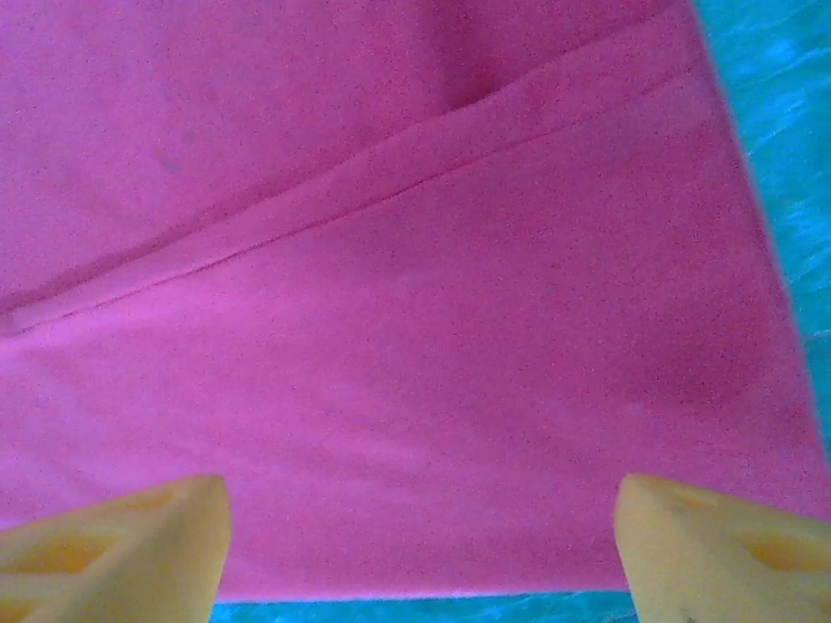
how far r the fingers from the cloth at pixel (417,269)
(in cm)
About 5.3 cm.

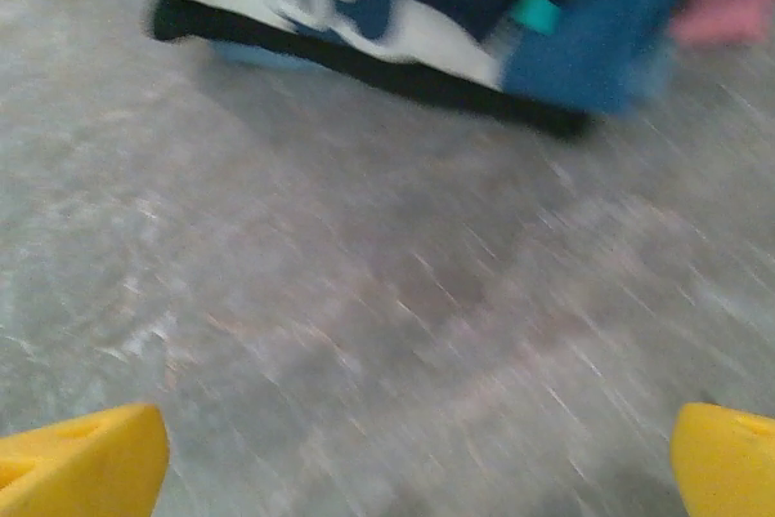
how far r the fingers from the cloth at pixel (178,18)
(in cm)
About 23.3 cm.

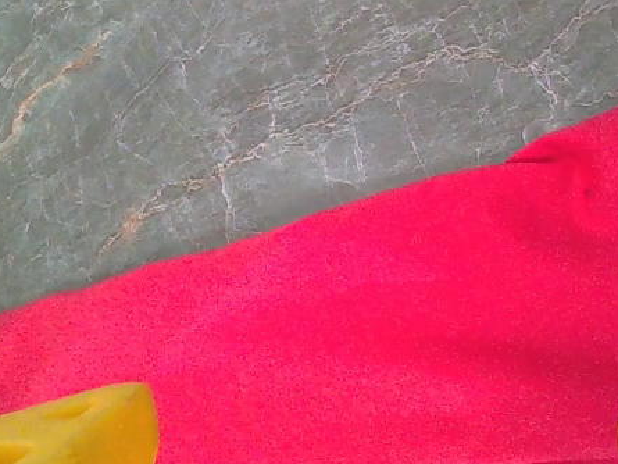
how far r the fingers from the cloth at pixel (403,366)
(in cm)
About 10.1 cm.

